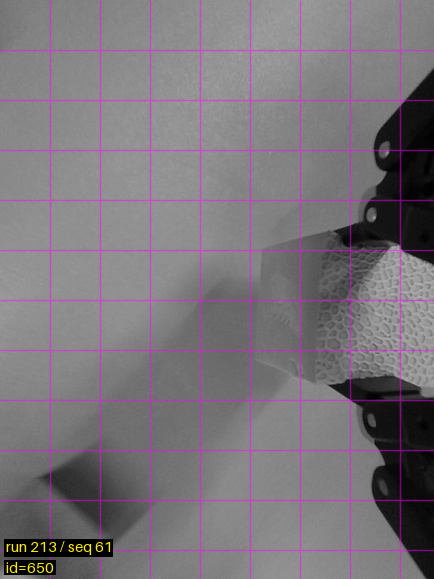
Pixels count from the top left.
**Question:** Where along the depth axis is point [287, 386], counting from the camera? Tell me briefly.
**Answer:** Close to 24.9 cm.

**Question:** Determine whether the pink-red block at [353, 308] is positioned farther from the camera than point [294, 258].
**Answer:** no

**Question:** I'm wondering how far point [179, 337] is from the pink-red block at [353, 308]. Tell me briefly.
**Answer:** Looks like 11.9 cm.

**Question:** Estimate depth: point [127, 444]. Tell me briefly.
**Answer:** 22.0 cm.

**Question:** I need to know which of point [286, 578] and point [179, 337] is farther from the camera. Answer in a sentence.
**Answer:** My answer is point [286, 578].

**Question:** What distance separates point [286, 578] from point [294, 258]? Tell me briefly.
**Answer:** ~25.8 cm

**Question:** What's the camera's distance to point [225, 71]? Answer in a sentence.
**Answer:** Point [225, 71] sits about 21.4 cm away.

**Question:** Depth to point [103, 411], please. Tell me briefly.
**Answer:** 21.3 cm, roughly.

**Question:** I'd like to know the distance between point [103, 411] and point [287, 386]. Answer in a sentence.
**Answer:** I get 12.5 cm.

